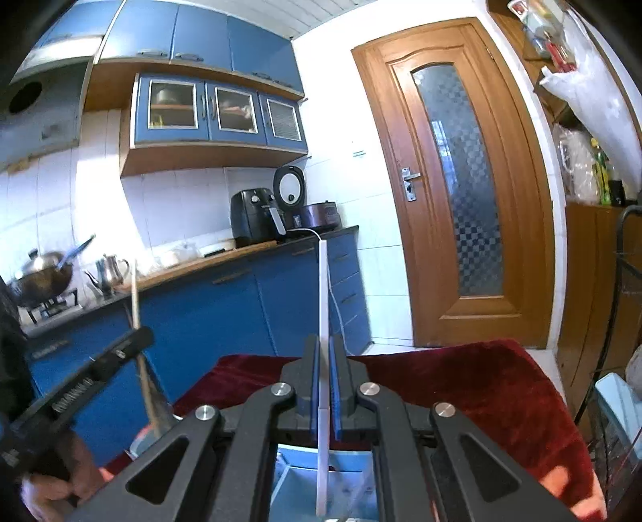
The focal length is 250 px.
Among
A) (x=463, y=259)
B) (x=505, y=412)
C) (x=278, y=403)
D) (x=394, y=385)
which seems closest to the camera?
(x=278, y=403)

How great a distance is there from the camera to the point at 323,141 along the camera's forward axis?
1.398 meters

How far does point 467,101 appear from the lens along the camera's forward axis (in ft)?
2.759

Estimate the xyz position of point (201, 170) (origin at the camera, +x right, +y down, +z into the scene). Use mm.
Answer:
(-683, -611, 1179)

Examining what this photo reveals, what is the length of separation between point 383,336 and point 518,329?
2.892 feet

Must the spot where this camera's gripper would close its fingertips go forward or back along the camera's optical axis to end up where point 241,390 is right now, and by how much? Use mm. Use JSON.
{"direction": "forward", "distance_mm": 240}

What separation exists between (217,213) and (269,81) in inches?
33.56

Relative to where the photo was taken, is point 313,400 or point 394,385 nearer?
point 313,400

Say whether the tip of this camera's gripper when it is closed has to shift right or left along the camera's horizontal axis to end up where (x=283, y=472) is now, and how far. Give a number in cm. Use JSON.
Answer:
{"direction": "left", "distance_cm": 2.8}

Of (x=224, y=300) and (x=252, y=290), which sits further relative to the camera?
(x=252, y=290)

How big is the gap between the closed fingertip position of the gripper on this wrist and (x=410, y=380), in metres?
0.250

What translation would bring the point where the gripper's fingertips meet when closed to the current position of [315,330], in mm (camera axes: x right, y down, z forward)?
(-31, 210, 1024)

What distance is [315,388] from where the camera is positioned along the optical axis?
80 millimetres

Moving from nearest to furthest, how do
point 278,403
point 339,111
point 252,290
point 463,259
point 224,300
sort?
point 278,403, point 224,300, point 252,290, point 463,259, point 339,111

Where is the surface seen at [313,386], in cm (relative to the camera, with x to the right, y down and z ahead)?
(-0.3, 3.8, 8.1)

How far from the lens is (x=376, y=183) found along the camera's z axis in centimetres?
130.3

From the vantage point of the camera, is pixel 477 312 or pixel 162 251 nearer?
pixel 162 251

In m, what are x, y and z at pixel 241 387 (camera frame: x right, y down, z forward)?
(-0.138, 0.187, 0.379)

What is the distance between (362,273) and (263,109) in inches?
46.50

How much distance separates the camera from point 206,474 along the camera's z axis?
0.151 ft

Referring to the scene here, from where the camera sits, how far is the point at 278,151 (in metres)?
1.274

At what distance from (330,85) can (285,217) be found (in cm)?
94.9

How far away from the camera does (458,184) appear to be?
1034 mm

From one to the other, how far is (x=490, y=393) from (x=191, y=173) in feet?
4.871

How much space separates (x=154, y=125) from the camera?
685mm

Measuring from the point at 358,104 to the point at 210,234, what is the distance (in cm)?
115.0

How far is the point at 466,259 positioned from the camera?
112.4 cm
